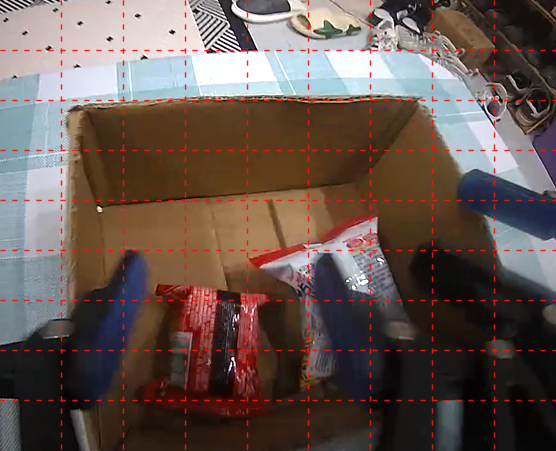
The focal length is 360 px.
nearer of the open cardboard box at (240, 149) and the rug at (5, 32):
the open cardboard box
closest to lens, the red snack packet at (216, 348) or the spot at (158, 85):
the red snack packet at (216, 348)
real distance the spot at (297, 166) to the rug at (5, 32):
148.2 cm
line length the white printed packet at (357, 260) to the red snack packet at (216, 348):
11.0 cm
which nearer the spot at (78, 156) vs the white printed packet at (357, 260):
the spot at (78, 156)
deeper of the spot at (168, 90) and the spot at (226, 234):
the spot at (168, 90)
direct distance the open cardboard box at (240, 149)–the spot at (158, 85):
17.1 cm
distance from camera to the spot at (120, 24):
112.6 cm
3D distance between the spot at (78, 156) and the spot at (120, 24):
129.6 cm
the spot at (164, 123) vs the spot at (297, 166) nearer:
the spot at (164, 123)
